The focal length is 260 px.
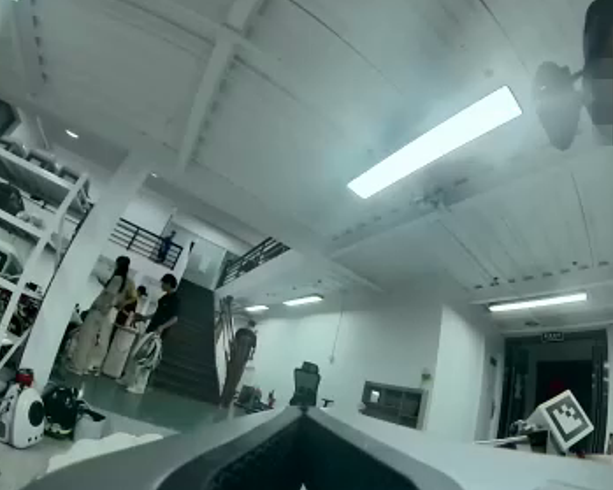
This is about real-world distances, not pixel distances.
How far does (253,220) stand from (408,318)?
236.2 centimetres

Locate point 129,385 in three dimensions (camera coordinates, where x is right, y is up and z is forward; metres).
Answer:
(-2.426, -1.843, 2.868)

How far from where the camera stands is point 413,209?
95.81 inches

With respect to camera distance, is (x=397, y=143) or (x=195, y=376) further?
(x=195, y=376)

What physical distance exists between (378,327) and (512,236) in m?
2.14

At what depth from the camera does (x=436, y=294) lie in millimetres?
3207

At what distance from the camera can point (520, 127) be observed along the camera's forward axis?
1.47m

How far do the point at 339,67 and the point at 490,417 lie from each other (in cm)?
524.2

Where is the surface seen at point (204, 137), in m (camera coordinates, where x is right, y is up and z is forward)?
(-0.951, 1.035, 2.387)

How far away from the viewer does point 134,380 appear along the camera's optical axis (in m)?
2.93

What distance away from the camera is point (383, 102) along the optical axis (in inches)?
67.18

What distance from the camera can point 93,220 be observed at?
2002 millimetres

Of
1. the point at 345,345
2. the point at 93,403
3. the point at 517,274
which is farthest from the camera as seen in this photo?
the point at 345,345

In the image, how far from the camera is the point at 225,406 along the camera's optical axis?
148.30 inches

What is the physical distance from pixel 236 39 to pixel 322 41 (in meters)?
0.50

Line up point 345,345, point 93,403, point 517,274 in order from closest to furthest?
1. point 93,403
2. point 517,274
3. point 345,345

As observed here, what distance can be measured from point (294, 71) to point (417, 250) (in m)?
2.34

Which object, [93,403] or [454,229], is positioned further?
[454,229]

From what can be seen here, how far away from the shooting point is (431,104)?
5.252 ft

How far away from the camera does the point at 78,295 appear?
1855 millimetres

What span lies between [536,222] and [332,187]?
201.3 centimetres

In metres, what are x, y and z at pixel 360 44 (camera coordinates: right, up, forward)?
(0.321, 1.200, 1.410)

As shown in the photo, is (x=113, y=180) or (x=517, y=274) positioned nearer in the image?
(x=113, y=180)
